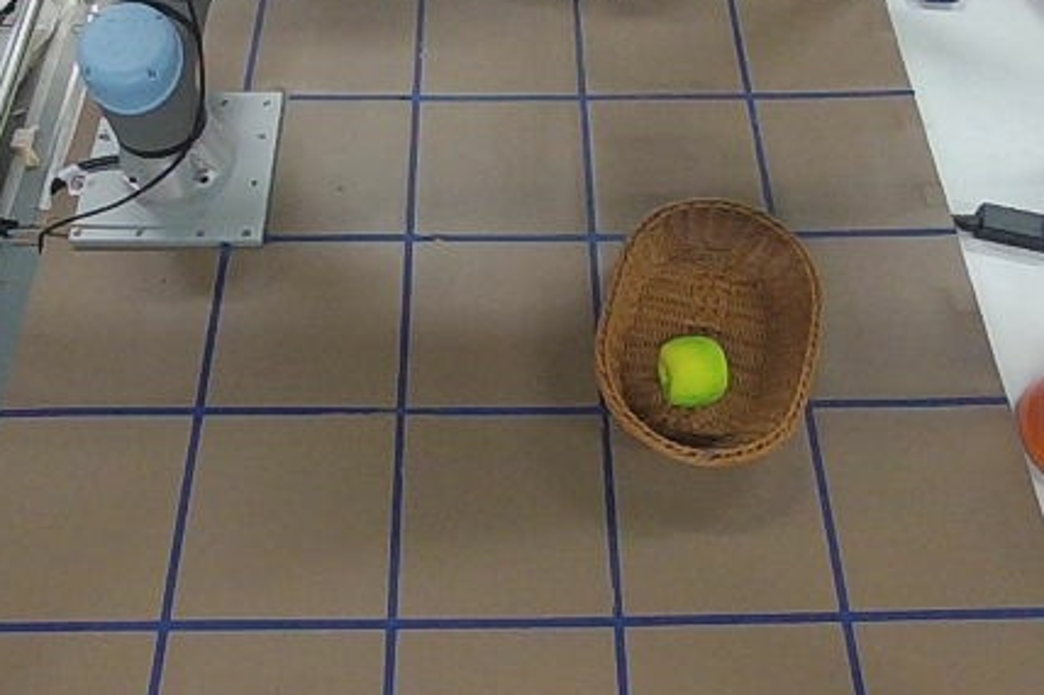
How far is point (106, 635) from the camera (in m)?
0.944
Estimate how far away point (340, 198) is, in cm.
121.8
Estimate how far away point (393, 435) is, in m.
1.051
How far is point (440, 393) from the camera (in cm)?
107.7
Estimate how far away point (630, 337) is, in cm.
108.7
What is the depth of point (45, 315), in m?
1.127
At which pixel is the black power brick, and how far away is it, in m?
(1003, 225), 1.252 m
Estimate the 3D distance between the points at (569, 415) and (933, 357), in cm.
45.1
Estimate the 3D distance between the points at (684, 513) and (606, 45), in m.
0.709
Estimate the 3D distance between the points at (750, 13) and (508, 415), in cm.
76.1
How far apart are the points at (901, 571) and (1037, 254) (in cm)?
55.4
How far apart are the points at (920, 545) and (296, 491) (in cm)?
69.5
